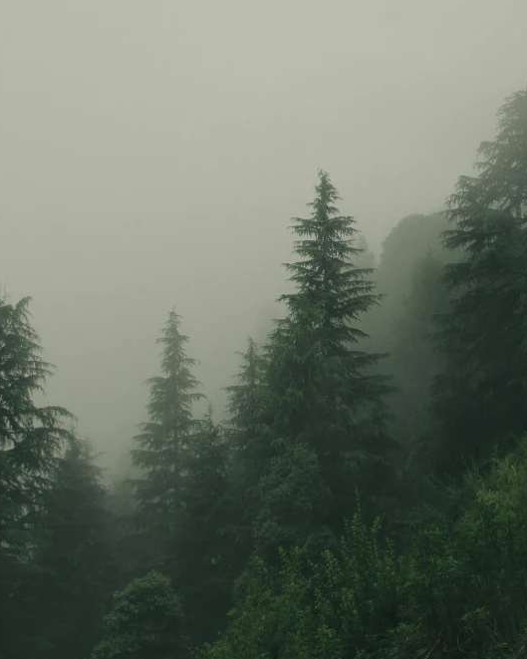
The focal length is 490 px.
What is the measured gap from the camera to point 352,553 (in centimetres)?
745

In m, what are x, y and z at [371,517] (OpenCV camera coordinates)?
(3.15, 5.51, 14.34)

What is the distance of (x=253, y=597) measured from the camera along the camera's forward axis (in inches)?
326

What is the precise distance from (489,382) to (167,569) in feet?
47.4

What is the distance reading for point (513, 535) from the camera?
17.2ft

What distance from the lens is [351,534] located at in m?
8.61

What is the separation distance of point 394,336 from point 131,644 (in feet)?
84.5

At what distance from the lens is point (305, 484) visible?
43.5 feet

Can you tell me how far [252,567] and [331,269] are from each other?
9517 millimetres

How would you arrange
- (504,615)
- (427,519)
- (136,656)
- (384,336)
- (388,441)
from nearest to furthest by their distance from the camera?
(504,615)
(427,519)
(136,656)
(388,441)
(384,336)

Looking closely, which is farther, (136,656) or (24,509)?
(24,509)

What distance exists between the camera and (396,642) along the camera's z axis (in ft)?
16.8

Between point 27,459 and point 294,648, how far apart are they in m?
13.8

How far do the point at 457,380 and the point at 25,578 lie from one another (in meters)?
15.6

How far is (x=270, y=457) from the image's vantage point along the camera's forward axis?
15.6 metres

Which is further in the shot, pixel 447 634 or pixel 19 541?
pixel 19 541

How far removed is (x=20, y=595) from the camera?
57.8 ft

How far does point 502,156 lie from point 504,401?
10023 mm

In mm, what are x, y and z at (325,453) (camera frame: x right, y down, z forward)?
(1923, 3830, 15190)

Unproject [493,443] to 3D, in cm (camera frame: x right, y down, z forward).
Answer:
(638, 315, 1348)

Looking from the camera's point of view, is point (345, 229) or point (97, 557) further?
point (97, 557)

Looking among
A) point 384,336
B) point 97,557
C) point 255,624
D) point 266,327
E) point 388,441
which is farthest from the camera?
point 266,327

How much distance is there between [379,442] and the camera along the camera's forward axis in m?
15.9
